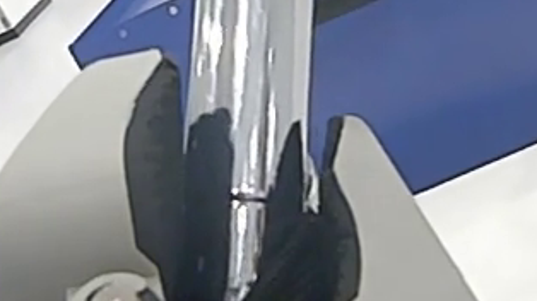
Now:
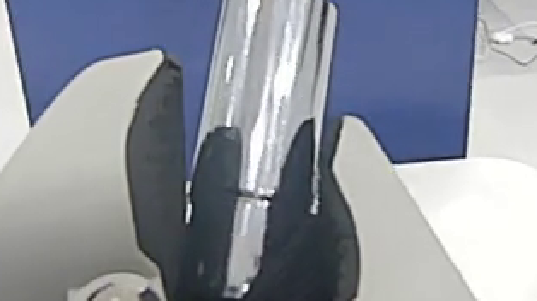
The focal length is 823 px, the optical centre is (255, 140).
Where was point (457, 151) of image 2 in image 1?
out of view
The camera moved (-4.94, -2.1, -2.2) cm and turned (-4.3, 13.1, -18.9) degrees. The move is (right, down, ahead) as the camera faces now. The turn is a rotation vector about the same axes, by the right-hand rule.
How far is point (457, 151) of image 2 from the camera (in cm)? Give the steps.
Match in image 1: out of view, so can't triangulate
Estimated depth ≈ 74.2 cm
